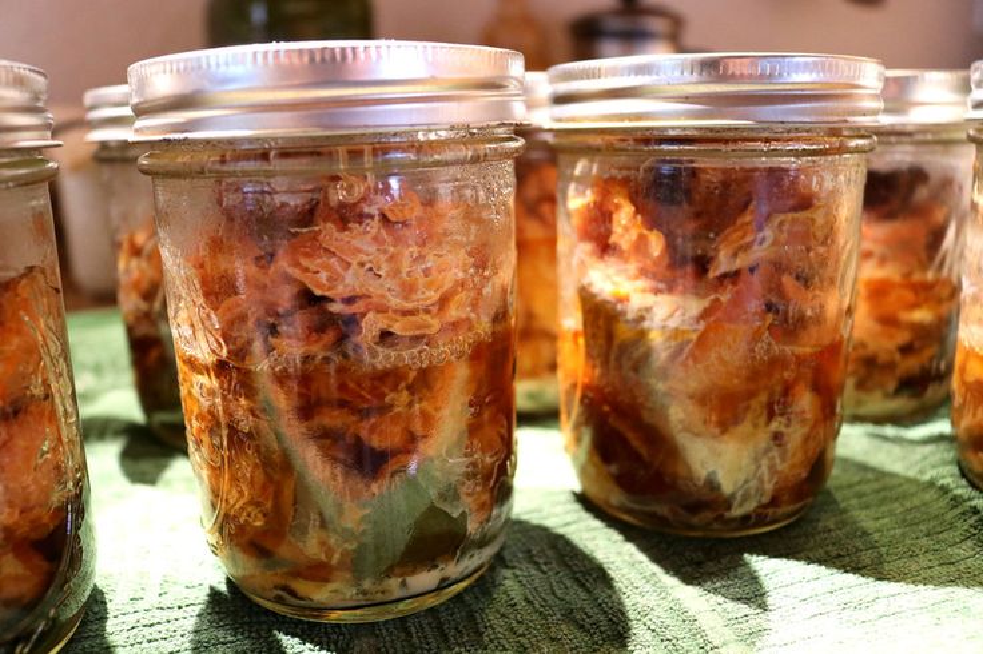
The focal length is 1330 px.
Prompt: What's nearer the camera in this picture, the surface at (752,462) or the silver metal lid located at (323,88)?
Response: The silver metal lid located at (323,88) is nearer.

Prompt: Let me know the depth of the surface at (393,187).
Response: Approximately 317 mm.

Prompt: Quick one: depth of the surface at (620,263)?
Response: I'd say 364 mm.

